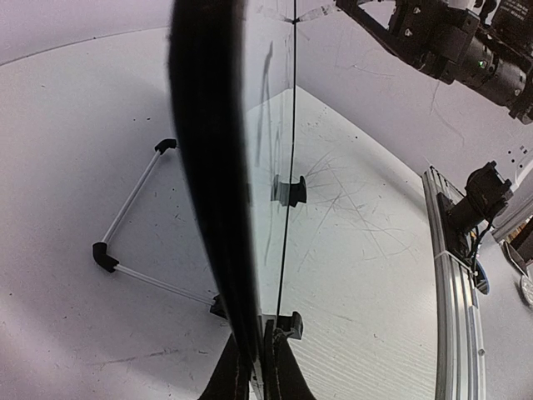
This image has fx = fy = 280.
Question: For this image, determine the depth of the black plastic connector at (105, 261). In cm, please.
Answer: 19.0cm

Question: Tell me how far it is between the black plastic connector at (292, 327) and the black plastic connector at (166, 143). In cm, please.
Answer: 23.0cm

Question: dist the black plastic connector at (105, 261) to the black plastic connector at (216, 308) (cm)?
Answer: 9.4cm

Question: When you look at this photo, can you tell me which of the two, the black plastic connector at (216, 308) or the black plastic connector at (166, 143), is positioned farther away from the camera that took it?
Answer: The black plastic connector at (166, 143)

